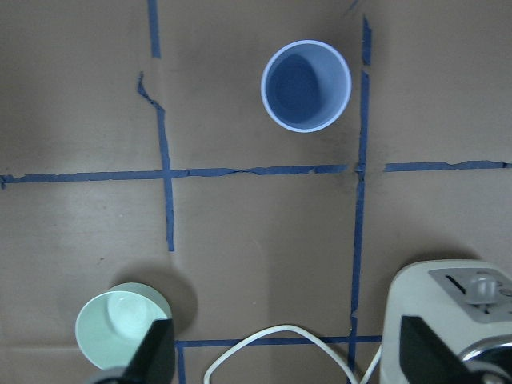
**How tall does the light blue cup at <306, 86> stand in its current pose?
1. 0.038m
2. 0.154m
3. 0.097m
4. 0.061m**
3. 0.097m

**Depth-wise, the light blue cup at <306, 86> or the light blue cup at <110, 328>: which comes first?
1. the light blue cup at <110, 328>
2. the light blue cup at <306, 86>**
2. the light blue cup at <306, 86>

